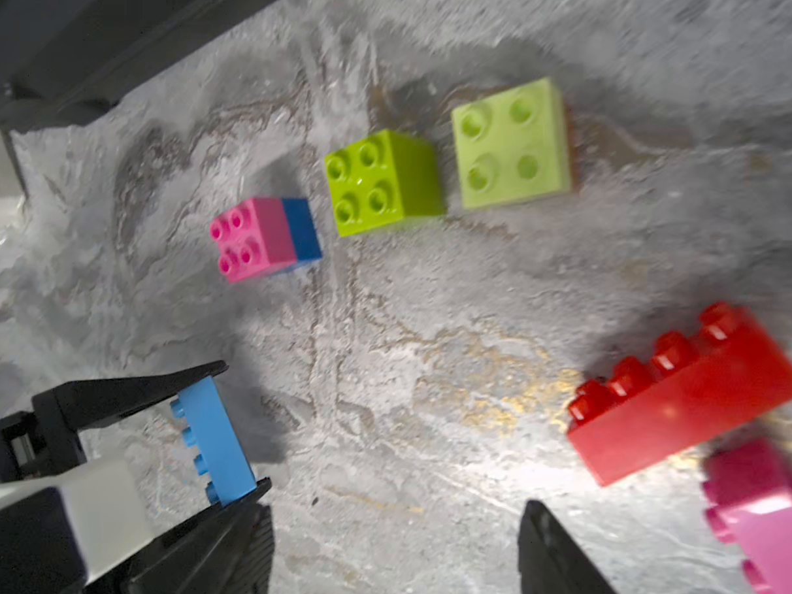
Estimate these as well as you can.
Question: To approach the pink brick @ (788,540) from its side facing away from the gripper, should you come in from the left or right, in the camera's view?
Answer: right

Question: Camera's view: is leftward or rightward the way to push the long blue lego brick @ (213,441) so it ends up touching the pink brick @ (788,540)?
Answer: rightward

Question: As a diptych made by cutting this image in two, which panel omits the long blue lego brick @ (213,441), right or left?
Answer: right

